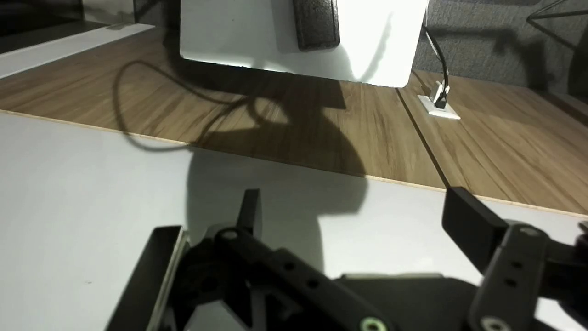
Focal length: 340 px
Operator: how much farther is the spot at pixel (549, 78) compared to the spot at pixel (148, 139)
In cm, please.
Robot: Roughly 69.4cm
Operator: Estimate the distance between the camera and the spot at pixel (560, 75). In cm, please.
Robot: Roughly 127.6cm
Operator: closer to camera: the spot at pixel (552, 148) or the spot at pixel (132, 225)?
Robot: The spot at pixel (132, 225)
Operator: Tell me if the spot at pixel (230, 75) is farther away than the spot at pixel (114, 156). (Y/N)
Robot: Y
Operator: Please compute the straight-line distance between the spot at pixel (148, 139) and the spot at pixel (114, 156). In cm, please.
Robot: Roughly 7.2cm
